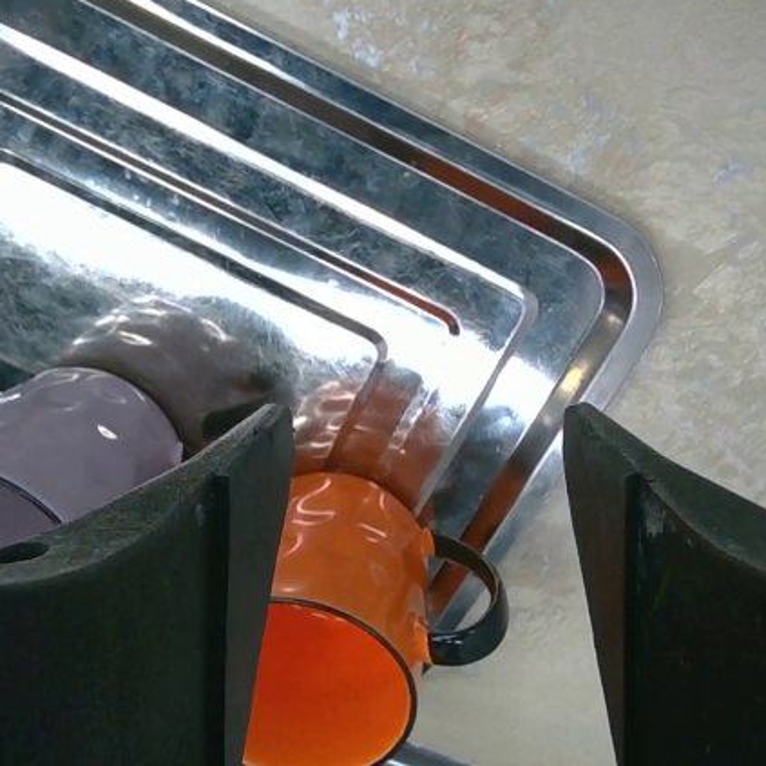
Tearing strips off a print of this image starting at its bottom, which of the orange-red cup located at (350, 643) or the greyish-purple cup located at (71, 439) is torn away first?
the orange-red cup
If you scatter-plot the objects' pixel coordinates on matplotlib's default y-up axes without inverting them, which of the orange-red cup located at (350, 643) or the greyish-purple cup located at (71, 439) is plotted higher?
the orange-red cup
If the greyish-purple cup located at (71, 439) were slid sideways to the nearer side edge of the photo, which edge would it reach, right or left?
left
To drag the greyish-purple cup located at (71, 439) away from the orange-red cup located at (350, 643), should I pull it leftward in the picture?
yes
